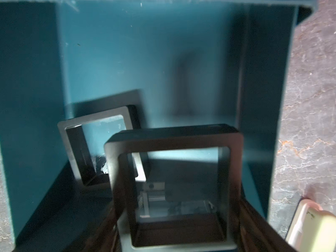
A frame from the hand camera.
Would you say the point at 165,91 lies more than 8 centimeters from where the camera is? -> yes
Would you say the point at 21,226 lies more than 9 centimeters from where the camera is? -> yes
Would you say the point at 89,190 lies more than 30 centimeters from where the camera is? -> no
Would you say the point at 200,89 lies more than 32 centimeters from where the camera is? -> no
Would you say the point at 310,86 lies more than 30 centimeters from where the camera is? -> no
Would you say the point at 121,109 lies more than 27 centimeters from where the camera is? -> no
